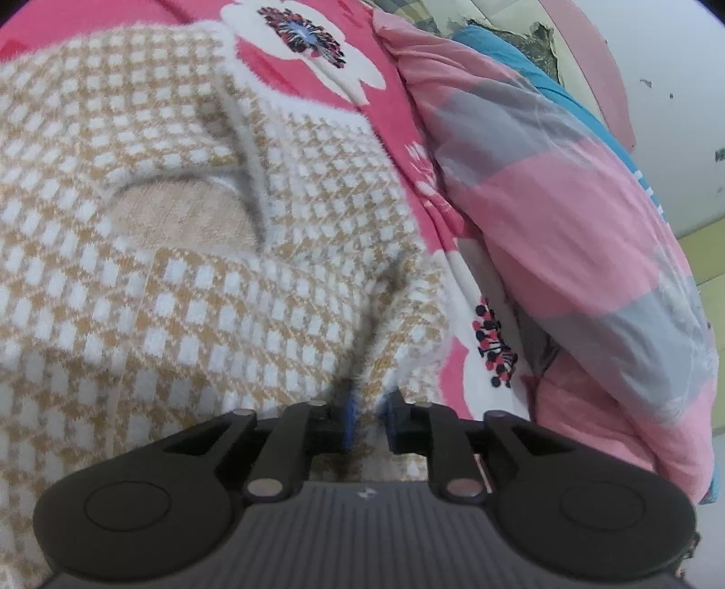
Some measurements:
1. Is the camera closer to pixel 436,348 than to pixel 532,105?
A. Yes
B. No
A. Yes
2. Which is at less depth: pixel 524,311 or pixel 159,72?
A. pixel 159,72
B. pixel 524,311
A. pixel 159,72
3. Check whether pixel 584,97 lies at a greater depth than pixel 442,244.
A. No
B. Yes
B. Yes
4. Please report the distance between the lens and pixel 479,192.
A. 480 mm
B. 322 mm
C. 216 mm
B. 322 mm
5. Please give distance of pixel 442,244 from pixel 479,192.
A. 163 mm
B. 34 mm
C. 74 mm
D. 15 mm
C. 74 mm
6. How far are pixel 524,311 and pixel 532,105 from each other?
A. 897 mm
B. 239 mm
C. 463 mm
B. 239 mm
